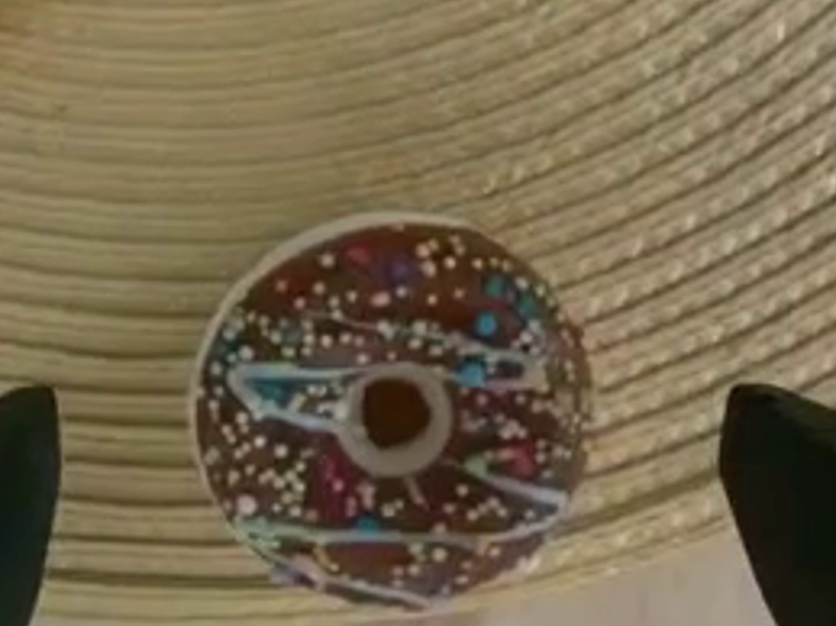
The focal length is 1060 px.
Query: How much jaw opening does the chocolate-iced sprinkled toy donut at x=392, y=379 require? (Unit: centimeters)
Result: Best guess: 4.5 centimeters.
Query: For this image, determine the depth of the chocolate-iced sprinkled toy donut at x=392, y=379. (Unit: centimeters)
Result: Estimated at 12.0 centimeters.
